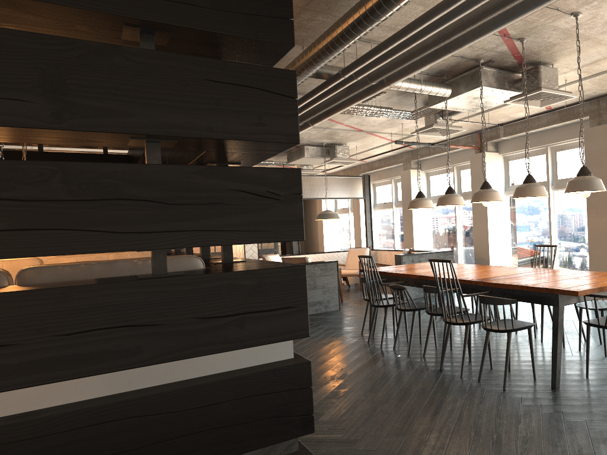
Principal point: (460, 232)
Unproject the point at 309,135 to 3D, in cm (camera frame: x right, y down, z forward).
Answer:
(-277, -179, 908)

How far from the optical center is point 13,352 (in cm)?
144

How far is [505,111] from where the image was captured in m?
7.88

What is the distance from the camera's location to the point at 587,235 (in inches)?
322

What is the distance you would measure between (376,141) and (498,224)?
3061 millimetres

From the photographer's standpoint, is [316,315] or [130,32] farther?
[316,315]

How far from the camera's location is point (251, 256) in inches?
334

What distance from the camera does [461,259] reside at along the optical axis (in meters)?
11.0

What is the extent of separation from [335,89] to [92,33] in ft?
10.6

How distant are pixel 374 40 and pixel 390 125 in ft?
12.8

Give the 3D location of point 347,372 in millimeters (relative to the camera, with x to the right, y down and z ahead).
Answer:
(-1043, 1306, 4601)

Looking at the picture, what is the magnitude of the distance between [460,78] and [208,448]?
491 cm

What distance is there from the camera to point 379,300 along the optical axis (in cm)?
583

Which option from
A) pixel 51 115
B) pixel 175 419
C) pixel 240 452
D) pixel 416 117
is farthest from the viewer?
pixel 416 117

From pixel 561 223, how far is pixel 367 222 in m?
6.19

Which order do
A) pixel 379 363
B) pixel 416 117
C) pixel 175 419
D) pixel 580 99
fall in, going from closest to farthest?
1. pixel 175 419
2. pixel 379 363
3. pixel 416 117
4. pixel 580 99

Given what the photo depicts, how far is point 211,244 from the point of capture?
1765mm

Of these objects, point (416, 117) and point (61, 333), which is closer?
point (61, 333)

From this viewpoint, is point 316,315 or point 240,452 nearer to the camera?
point 240,452

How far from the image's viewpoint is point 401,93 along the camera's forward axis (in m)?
6.56

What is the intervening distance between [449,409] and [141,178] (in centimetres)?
260

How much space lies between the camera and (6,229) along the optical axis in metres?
1.44

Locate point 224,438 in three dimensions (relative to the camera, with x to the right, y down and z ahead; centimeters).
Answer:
(-85, 75, 178)
